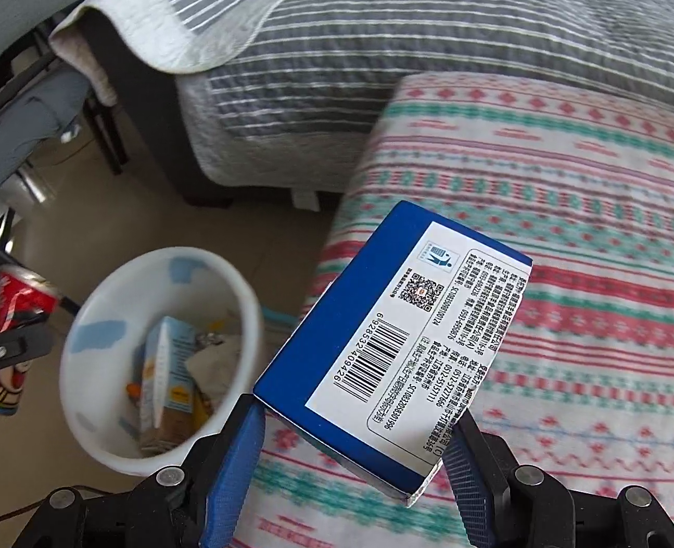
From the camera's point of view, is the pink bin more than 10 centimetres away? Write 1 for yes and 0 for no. can't see any pink bin
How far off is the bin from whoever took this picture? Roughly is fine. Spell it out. twenty-eight centimetres
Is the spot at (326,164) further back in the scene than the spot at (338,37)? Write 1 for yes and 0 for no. 1
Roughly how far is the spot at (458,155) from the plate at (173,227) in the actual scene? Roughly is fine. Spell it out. not visible
